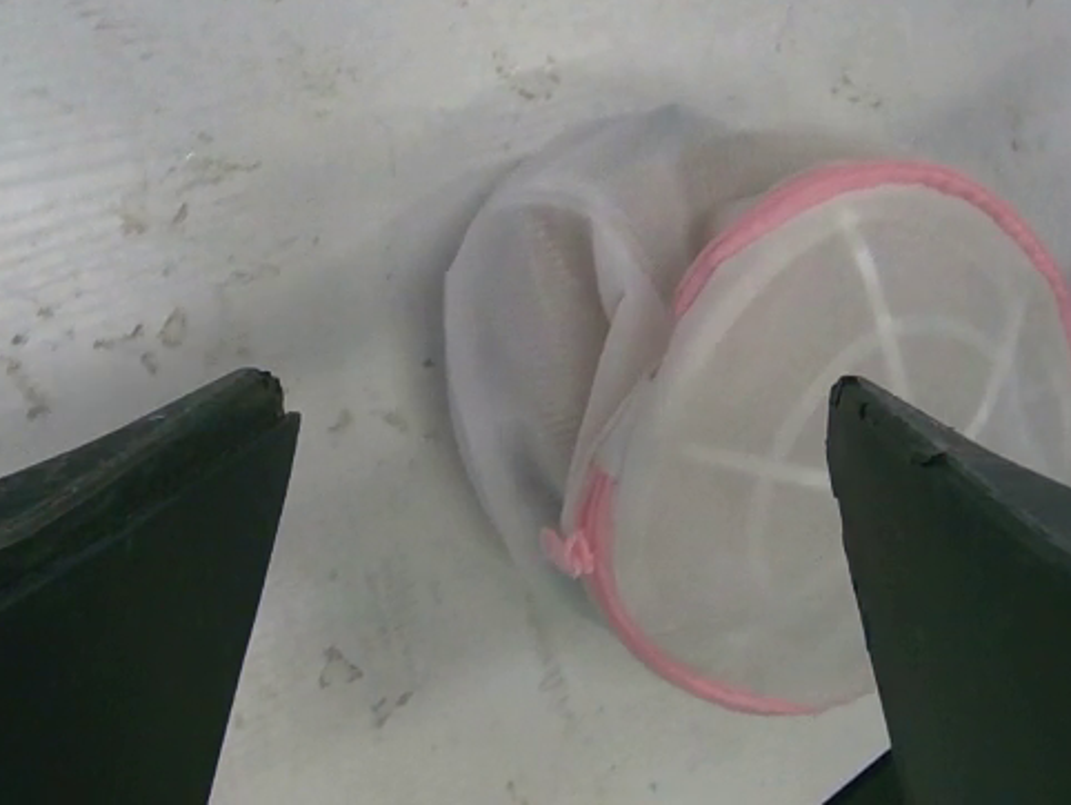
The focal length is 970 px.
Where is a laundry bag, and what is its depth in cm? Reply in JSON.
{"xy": [705, 265], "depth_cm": 22.6}
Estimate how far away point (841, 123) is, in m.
0.400
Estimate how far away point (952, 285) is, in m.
0.244
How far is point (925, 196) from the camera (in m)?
0.242
